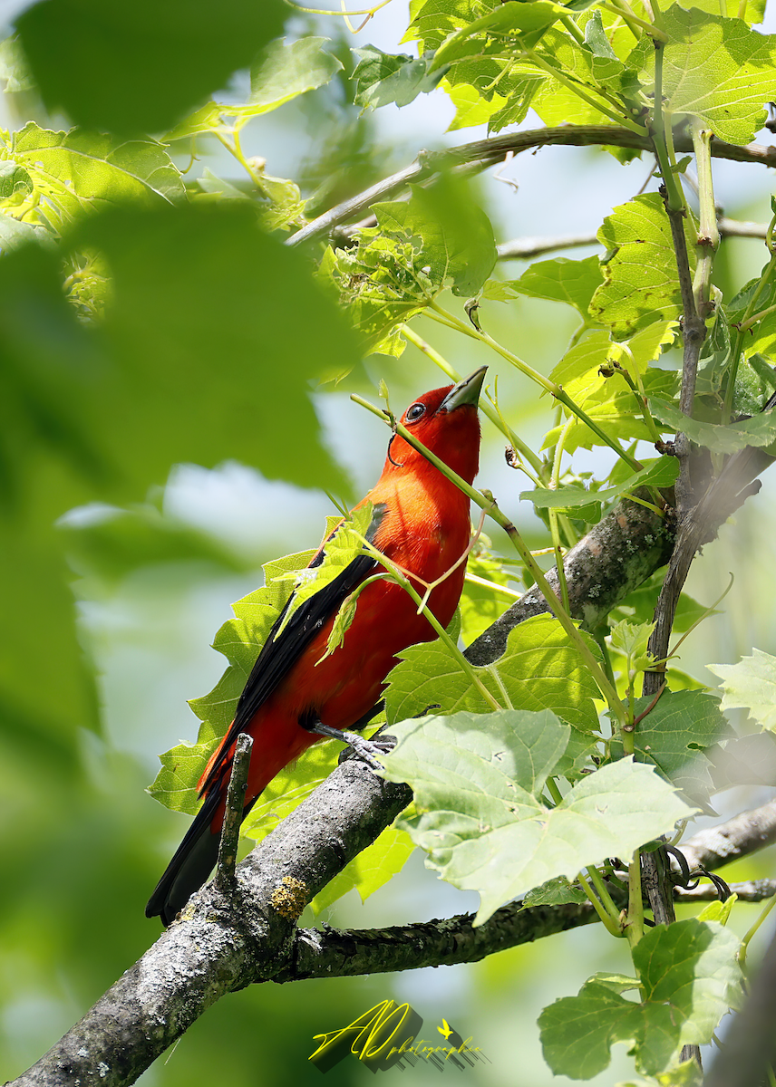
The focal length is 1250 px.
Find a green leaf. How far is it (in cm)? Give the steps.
Position in the image: (508, 805)
Edges: (385, 775), (671, 827)
Size in the image = √((671 - 385)² + (827 - 775)²) = 291 px
Real size ≈ 7.3 cm
Distance = focal length × real size / size in the image = 1250 × 7.3 / 291 = 31.4 cm
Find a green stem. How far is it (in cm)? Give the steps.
Position in the image: (520, 549)
Edges: (354, 392), (625, 722)
Size in the image = √((625 - 354)² + (722 - 392)²) = 427 px
Real size ≈ 13.1 cm
Distance = focal length × real size / size in the image = 1250 × 13.1 / 427 = 38.3 cm
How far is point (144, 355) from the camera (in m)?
0.209
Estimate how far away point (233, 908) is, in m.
0.393
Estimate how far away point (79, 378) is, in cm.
21.0
